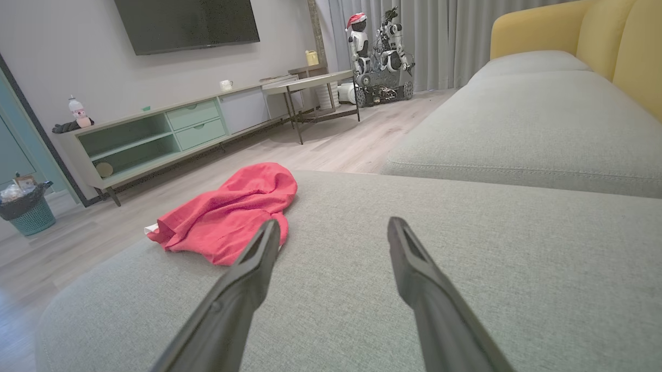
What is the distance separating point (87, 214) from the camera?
168.8 centimetres

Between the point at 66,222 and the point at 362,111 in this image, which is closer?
the point at 66,222

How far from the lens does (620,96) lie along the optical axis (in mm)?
698

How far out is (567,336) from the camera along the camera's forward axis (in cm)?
15.4

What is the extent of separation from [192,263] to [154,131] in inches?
79.99

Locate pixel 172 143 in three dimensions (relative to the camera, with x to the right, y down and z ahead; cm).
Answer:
(-118.4, -31.5, 201.0)

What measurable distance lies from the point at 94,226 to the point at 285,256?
1.769m

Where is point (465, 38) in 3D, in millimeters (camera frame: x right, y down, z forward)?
(1517, -1663, 3103)

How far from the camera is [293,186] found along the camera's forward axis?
42.0 centimetres

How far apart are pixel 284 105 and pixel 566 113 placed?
8.268ft

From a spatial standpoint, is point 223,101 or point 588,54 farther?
point 223,101

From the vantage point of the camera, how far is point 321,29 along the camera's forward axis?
11.376ft

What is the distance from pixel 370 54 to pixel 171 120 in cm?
255.3

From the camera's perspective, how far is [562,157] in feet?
1.498

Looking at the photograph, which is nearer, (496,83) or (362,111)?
(496,83)

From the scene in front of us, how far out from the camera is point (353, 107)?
3277mm

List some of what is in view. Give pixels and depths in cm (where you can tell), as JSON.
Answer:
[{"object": "side table", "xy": [313, 83]}, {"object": "garment", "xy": [226, 214], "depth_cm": 35.4}]

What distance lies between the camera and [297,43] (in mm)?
3277
